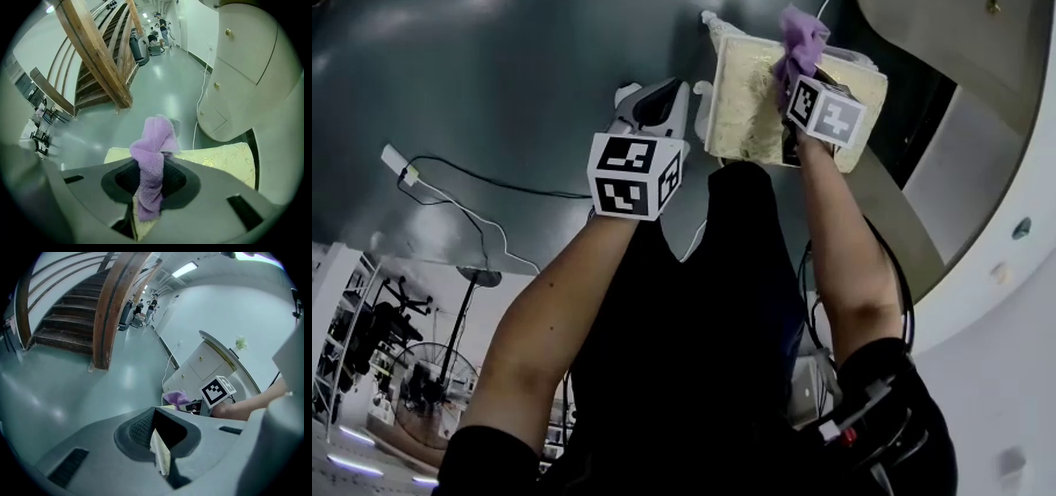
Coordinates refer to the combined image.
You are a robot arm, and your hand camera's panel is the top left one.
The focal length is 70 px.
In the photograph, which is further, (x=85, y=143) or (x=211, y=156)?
(x=85, y=143)

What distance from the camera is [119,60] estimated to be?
753mm

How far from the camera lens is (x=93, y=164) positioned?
55.1 centimetres

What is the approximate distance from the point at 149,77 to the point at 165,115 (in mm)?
807

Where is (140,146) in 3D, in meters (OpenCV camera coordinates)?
(-0.013, 0.032, 0.086)

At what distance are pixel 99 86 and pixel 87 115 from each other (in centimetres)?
52.5

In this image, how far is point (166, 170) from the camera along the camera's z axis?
0.237 ft

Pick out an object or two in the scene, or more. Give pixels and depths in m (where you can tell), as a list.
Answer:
- seat [219,159]
- cloth [153,161]: 0.073 m

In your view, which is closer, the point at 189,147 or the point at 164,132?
the point at 164,132

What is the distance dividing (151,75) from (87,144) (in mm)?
1398

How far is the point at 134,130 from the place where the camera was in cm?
64.4

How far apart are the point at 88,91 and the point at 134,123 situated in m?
1.231

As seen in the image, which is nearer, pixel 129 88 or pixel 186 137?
pixel 186 137

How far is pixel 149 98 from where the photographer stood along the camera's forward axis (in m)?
0.808

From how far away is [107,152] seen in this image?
58.9 cm

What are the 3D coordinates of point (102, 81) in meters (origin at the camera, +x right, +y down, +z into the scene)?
(-0.409, -0.332, 0.491)

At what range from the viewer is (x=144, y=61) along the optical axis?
1.389 metres

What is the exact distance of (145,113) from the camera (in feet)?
2.340
